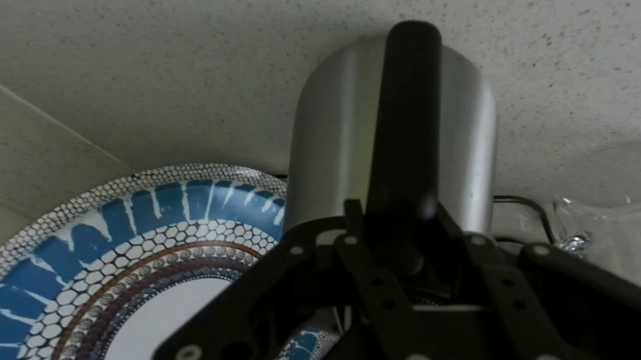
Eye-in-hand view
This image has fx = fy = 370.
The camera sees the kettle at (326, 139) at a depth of 19 cm.
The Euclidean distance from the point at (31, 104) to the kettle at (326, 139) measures 37 cm.
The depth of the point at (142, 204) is 33 cm.
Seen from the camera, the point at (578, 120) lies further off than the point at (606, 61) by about 4 cm.
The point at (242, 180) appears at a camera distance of 38 cm.
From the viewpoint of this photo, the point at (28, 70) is 35 cm away.
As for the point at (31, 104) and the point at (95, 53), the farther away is the point at (31, 104).
